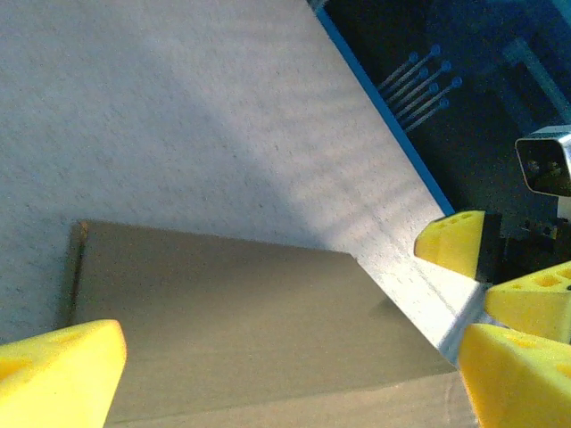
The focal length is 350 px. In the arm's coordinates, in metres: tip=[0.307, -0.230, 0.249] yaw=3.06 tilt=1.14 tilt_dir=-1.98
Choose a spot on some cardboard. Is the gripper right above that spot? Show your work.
Cardboard: at (248, 333)
Where the gripper would land: (168, 378)
Error right in the image ≈ 0.049 m
Error up in the image ≈ 0.030 m
Image right, in the arm's axes = (cos(yaw), sin(yaw)) = (cos(3.06), sin(3.06)) = (-0.997, 0.082)
Image up, in the arm's axes = (-sin(yaw), cos(yaw)) = (-0.082, -0.997)
Move = error right * image right + error up * image up = 0.049 * (-0.997, 0.082) + 0.030 * (-0.082, -0.997) = (-0.051, -0.026) m
Target = tip + move = (0.307, -0.230) + (-0.051, -0.026) = (0.256, -0.256) m
Distance to move = sqrt((-0.051)^2 + (-0.026)^2) = 0.057 m
Lined up (within 0.02 m)? 0.057 >= 0.02, so no
